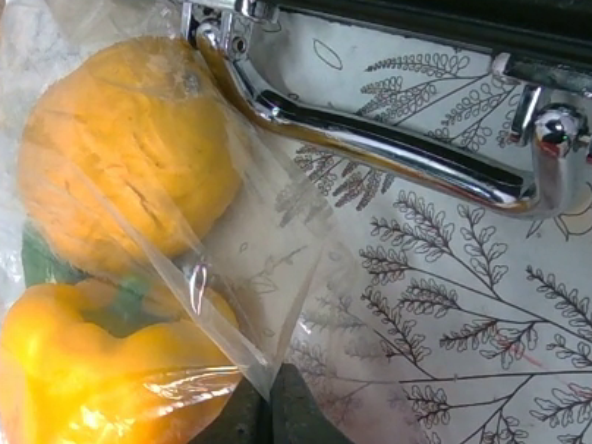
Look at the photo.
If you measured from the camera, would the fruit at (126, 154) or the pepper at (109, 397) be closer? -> pepper
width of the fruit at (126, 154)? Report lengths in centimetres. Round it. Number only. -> 6
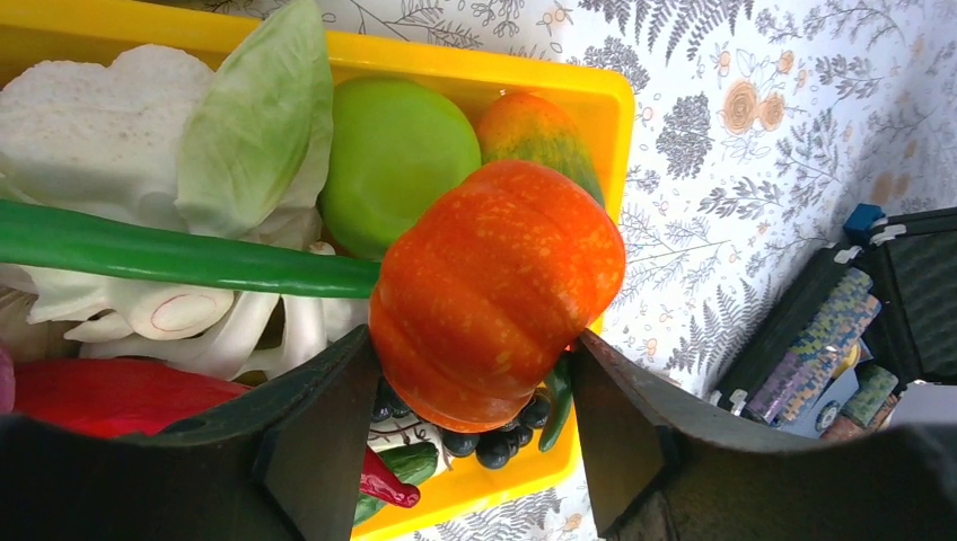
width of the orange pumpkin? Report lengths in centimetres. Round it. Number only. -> 5
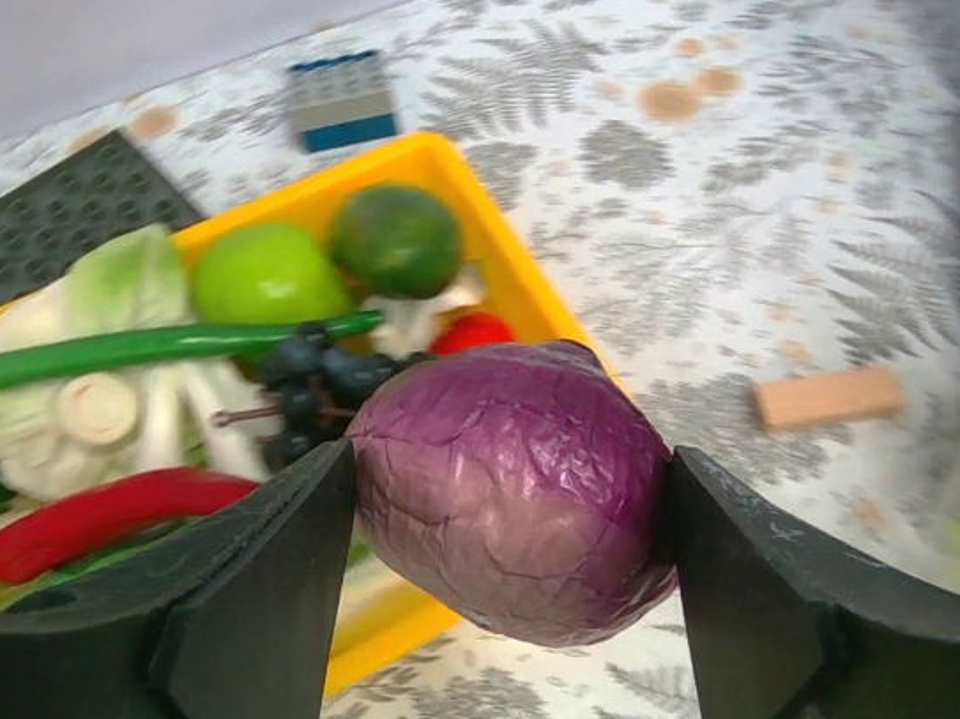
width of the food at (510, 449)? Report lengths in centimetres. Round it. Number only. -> 6
